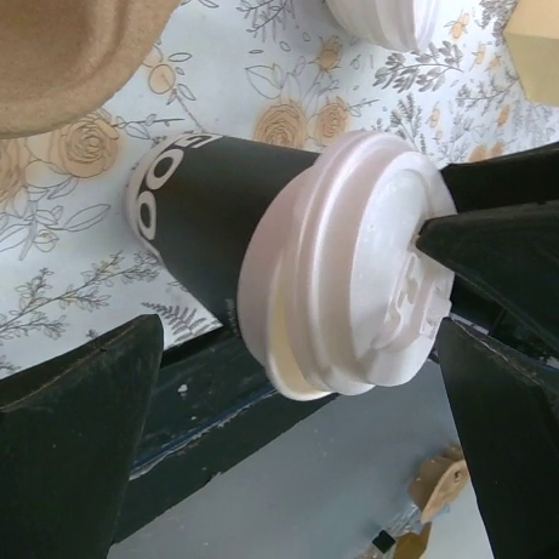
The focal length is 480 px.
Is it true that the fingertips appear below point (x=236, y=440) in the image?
No.

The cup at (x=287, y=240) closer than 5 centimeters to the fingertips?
Yes.

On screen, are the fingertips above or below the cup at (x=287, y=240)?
Below.

